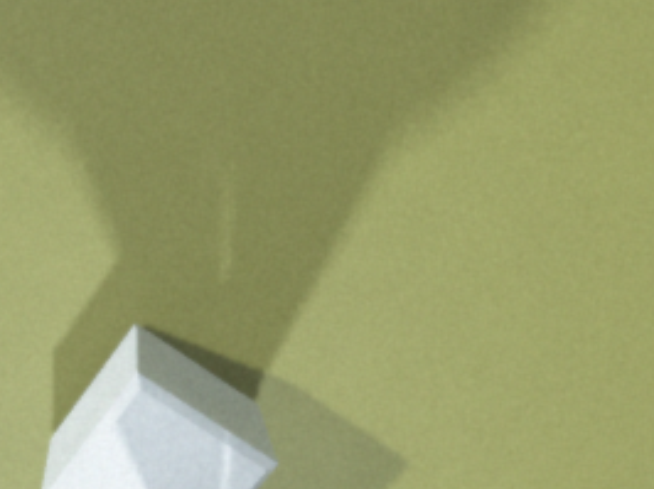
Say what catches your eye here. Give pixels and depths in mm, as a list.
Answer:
- cube (156, 450): 106 mm

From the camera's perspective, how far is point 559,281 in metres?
0.134

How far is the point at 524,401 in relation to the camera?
5.41 inches

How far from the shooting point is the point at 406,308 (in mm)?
131

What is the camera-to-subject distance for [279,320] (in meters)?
0.127

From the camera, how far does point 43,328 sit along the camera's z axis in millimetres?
121
